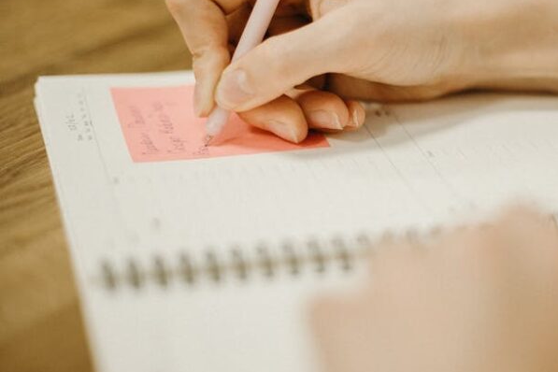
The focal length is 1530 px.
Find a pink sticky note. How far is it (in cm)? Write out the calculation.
Location: (184, 130)
Edge pixels: (117, 113), (327, 146)
Apparent span = sqrt((327 - 117)^2 + (146 - 113)^2) = 213 px
Physical span ≈ 7.1 cm
Depth = focal length * physical span / apparent span = 1530 * 7.1 / 213 = 51.0 cm
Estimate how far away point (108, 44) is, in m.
0.595
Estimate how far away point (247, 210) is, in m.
0.459
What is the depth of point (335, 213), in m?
0.460
